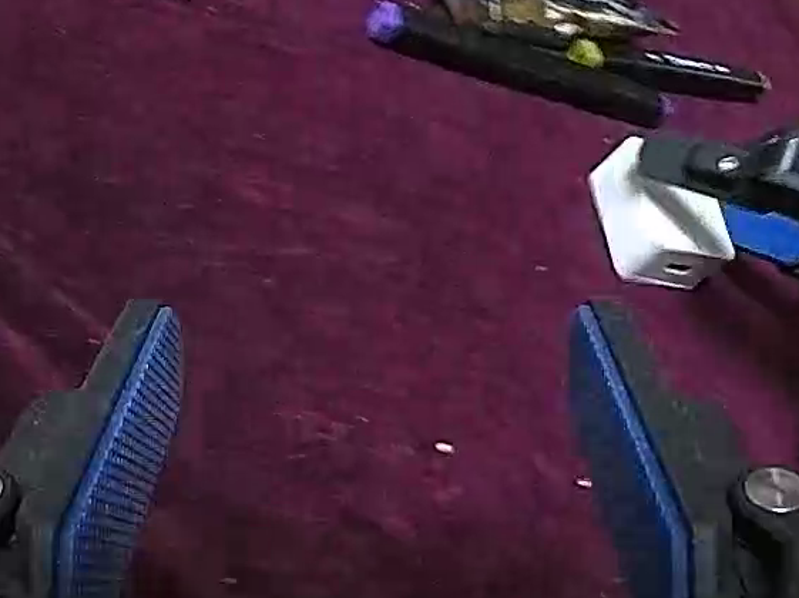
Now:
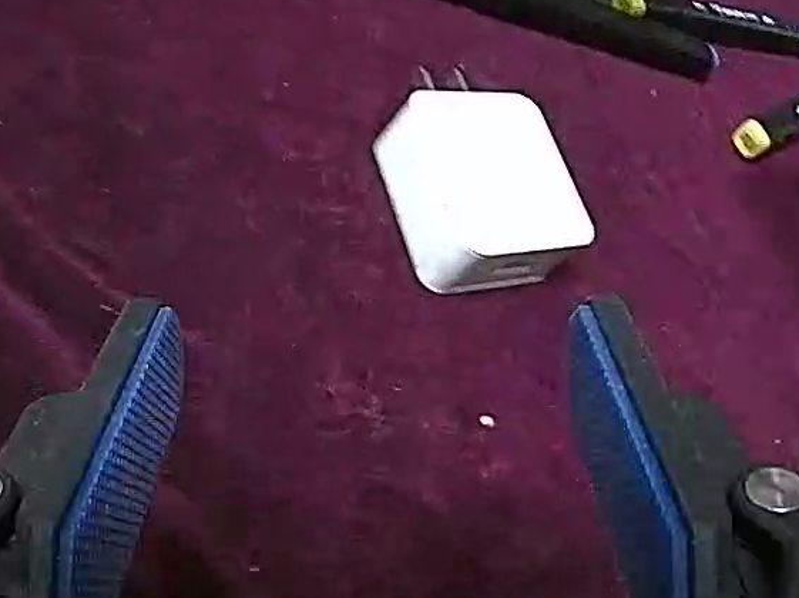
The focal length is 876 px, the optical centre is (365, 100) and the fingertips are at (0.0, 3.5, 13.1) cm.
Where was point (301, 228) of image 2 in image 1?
[271, 269]
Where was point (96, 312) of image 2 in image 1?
[83, 345]
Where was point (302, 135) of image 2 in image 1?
[271, 183]
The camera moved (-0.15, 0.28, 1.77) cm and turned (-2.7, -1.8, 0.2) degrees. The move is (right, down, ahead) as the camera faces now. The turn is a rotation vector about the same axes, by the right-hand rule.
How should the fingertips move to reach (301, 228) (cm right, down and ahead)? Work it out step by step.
Same point in image 1: (271, 269)
Lens distortion: small
Corrected for the turn = (271, 269) rotated by (2.7, 1.8, -0.2) degrees = (300, 226)
Shift in y = 226 - 228 = -2 px, too small to triangulate
Estimated depth ≈ 21.7 cm
Right of the camera = (x - centre x) * depth / focal length = (301 - 365) * 21.7 / 876 = -1.6 cm
Down from the camera = (y - centre y) * depth / focal length = (228 - 100) * 21.7 / 876 = 3.2 cm
Offset = (right, down, depth) - fingertips = (-1.6, 3.2, 21.7) - (0.0, 3.5, 13.1) = (-1.6, -0.3, 8.6) cm
Would closing now pinch that exact spot? no
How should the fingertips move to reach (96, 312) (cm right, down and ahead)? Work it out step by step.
Same point in image 1: (83, 345)
Lens distortion: too large to triangulate
Estimated depth ≈ 17.7 cm
Right of the camera ≈ -5.7 cm
Down from the camera ≈ 4.5 cm
Offset = (right, down, depth) - fingertips = (-5.7, 4.5, 17.7) - (0.0, 3.5, 13.1) = (-5.7, 1.0, 4.6) cm
Would closing now pinch that exact spot? no
